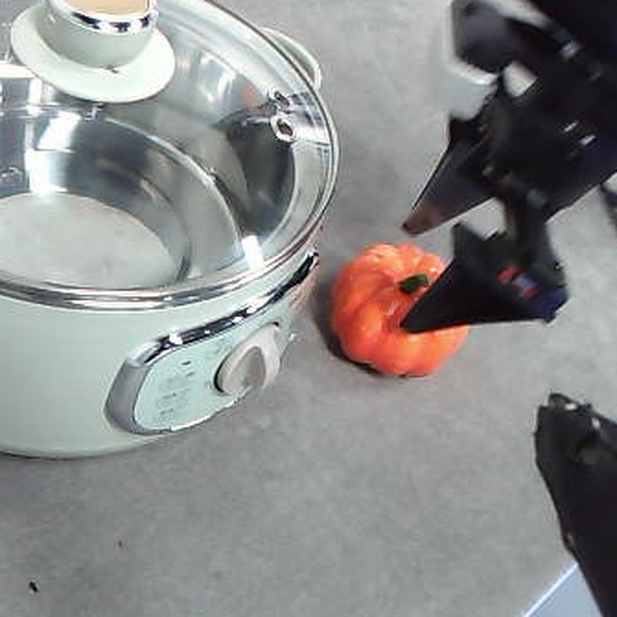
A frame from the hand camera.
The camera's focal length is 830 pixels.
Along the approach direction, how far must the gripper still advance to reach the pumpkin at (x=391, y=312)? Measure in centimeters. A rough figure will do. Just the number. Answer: 32
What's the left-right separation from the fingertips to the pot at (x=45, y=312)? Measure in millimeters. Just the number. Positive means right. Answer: -82
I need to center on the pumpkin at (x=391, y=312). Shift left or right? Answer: right
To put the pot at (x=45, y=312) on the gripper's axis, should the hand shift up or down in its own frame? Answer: down
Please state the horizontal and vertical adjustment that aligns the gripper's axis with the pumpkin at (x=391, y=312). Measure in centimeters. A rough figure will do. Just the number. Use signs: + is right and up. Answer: (7, -12)
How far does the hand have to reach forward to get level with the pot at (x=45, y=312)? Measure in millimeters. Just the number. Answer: 177
